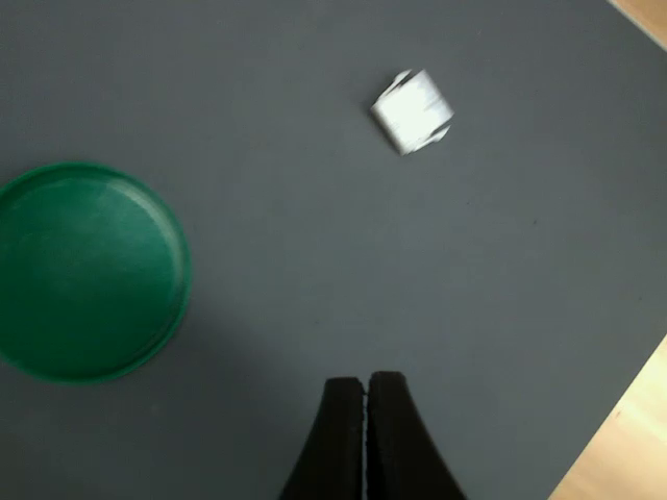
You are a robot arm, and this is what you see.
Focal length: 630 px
need width of the white terminal located at (x=411, y=110)
Use inches. 1.1
Tell me how far into the scene the white terminal located at (x=411, y=110) sits, measured from the camera. Use inches. 10.3
